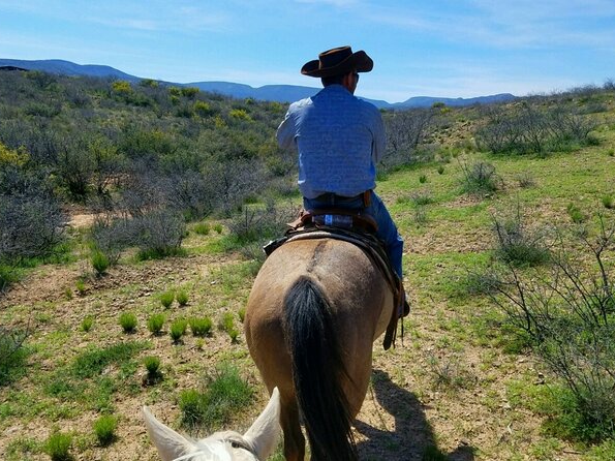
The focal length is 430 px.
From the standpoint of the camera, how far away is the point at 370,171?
9.50 ft

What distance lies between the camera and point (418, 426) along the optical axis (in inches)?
132

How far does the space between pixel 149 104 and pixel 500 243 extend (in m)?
26.3

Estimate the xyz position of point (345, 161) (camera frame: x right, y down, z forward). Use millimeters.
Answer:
(248, -445, 2803)

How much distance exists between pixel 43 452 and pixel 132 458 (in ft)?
2.19

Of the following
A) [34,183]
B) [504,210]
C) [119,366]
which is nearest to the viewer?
[119,366]

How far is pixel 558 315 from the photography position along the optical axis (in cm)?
416

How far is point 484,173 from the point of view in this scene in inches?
382

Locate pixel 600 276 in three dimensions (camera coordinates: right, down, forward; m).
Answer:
(3.52, 0.55, 5.18)

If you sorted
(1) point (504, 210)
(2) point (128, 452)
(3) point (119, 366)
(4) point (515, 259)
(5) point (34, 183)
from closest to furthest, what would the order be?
(2) point (128, 452) < (3) point (119, 366) < (4) point (515, 259) < (1) point (504, 210) < (5) point (34, 183)

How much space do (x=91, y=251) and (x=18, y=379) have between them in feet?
11.9

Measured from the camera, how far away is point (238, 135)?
20.8 metres

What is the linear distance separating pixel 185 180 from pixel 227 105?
2197cm

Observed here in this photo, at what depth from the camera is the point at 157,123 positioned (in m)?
22.6

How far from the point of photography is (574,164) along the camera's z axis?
1017 centimetres

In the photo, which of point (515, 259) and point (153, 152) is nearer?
point (515, 259)

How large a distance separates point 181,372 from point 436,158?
12.7 meters

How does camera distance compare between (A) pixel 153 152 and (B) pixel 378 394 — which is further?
(A) pixel 153 152

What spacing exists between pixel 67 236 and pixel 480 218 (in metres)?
7.84

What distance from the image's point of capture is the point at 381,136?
3003mm

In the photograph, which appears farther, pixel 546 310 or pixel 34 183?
pixel 34 183

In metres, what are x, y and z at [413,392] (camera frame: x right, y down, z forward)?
(0.93, 1.41, 3.76)

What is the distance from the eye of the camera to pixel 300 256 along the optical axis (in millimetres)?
2391
